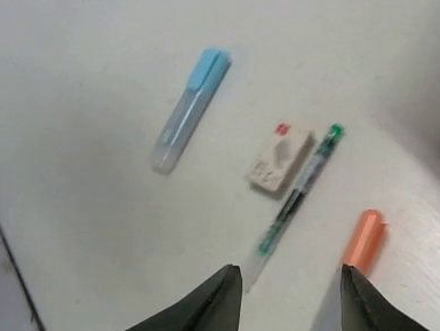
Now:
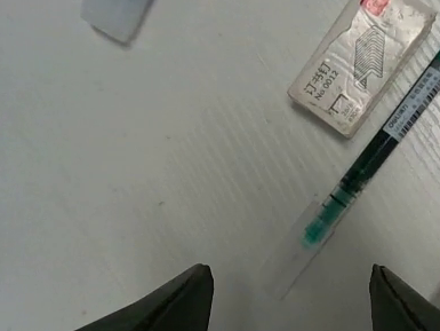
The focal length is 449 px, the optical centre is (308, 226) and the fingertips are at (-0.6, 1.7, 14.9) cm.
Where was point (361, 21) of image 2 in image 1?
[276, 138]
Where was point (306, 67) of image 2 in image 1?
[252, 164]
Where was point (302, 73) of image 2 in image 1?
[250, 167]
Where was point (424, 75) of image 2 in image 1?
[311, 159]
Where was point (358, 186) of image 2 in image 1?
[285, 218]
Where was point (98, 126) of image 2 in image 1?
[149, 215]
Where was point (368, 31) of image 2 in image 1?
[280, 142]
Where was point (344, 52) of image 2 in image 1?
[269, 153]
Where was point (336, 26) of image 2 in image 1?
[265, 143]
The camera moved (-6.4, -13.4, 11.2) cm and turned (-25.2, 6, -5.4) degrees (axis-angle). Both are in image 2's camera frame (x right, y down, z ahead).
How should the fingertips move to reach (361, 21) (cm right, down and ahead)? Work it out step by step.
Same point in image 1: (276, 138)
Lens distortion: small
Without the rotation = (276, 138) rotated by (25.2, -6, 5.4) degrees = (236, -113)
Parallax in y = -113 - 21 = -134 px
Pixels from centre = -113 - 226 = -339 px
Depth = (focal length * move down - pixels from centre * move ahead) / parallax = (449 * (-13.4) - (-339) * 11.2) / (-134) = (-6016.6 - (-3796.8)) / (-134) = -2219.8 / (-134) = 16.6 cm
Right of the camera = (x - centre x) * depth / focal length = (361 - 308) * 16.6 / 449 = 2.0 cm
Down from the camera = (y - centre y) * depth / focal length = (21 - 226) * 16.6 / 449 = -7.6 cm
Offset = (right, down, depth) - fingertips = (2.0, -7.6, 16.6) - (-0.6, 1.7, 14.9) = (2.6, -9.3, 1.7) cm
Would the fingertips close on that exact spot? no
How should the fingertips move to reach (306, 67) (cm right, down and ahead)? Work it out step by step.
Same point in image 1: (252, 164)
Lens distortion: small
Without the rotation = (252, 164) rotated by (25.2, -6, 5.4) degrees = (206, -79)
Parallax in y = -79 - 67 = -146 px
Pixels from centre = -79 - 226 = -305 px
Depth = (focal length * move down - pixels from centre * move ahead) / parallax = (449 * (-13.4) - (-305) * 11.2) / (-146) = (-6016.6 - (-3416)) / (-146) = -2600.6 / (-146) = 17.8 cm
Right of the camera = (x - centre x) * depth / focal length = (306 - 308) * 17.8 / 449 = -0.1 cm
Down from the camera = (y - centre y) * depth / focal length = (67 - 226) * 17.8 / 449 = -6.3 cm
Offset = (right, down, depth) - fingertips = (-0.1, -6.3, 17.8) - (-0.6, 1.7, 14.9) = (0.5, -8.0, 2.9) cm
Would the fingertips close on that exact spot? no
